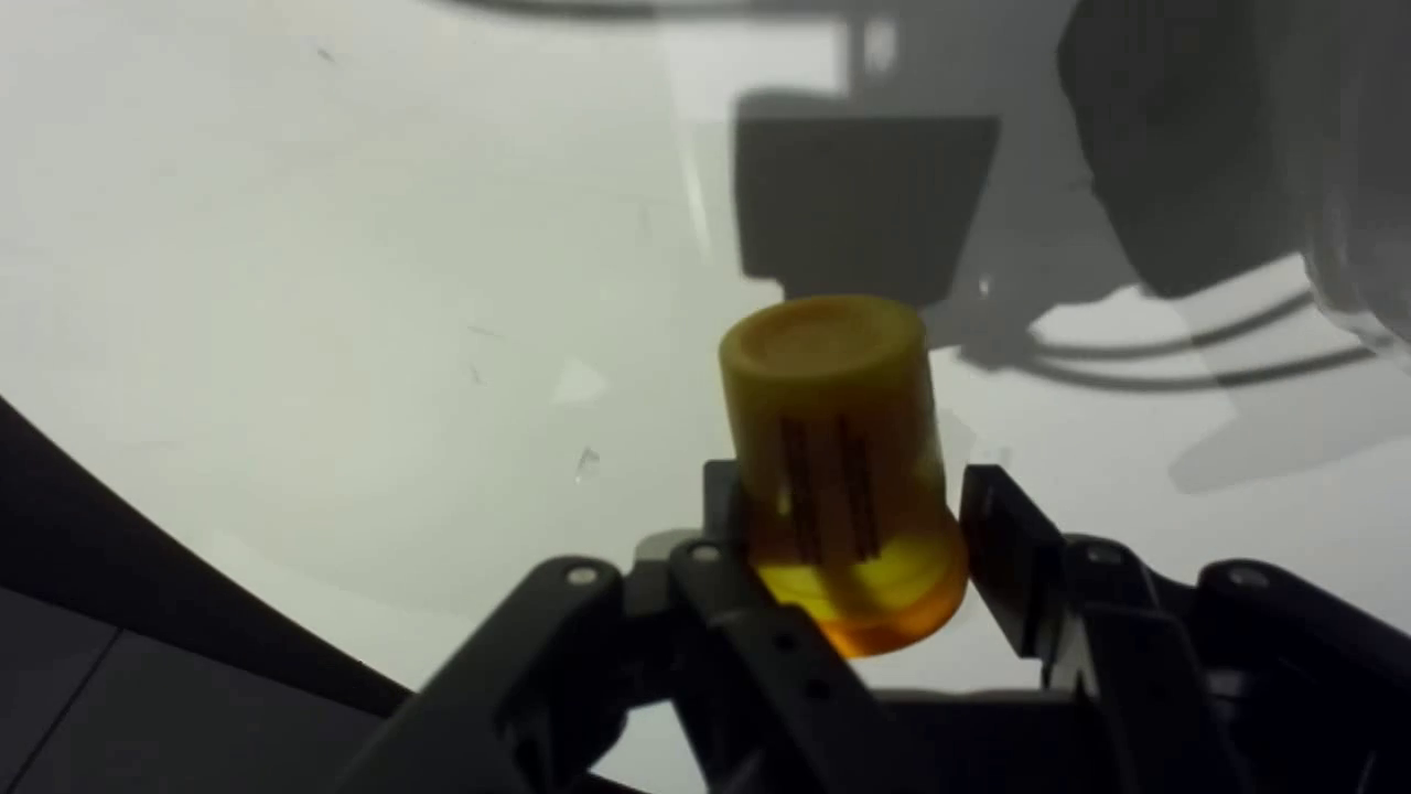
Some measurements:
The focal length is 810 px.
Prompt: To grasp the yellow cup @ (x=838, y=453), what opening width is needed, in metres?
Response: ~0.037 m

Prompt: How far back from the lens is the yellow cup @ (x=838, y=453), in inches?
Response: ~5.5 in

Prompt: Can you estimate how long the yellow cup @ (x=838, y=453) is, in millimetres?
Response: ~69 mm

